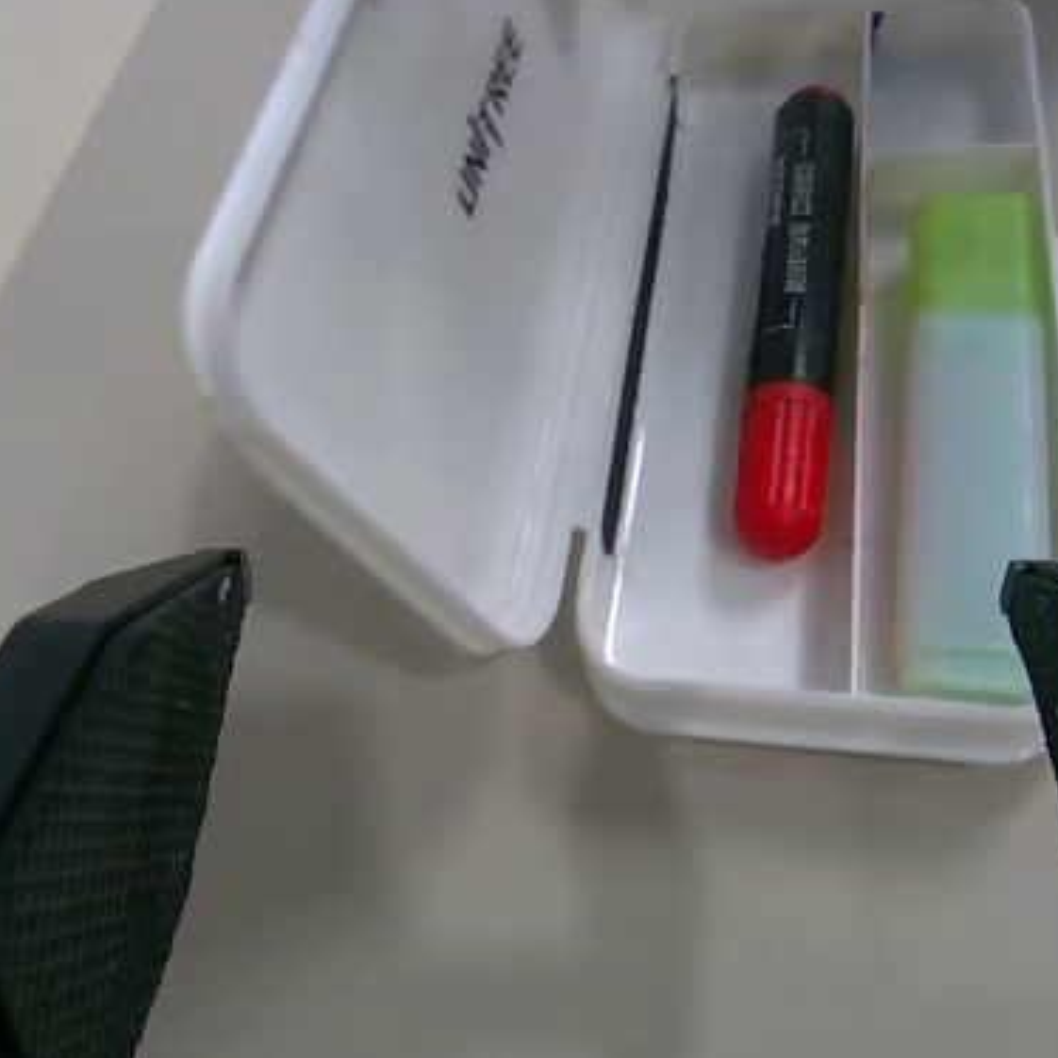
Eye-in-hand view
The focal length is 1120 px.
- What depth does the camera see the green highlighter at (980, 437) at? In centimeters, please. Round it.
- 20 cm.
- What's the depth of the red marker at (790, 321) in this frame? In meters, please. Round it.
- 0.21 m.
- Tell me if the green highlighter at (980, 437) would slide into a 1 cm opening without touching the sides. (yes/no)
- No.
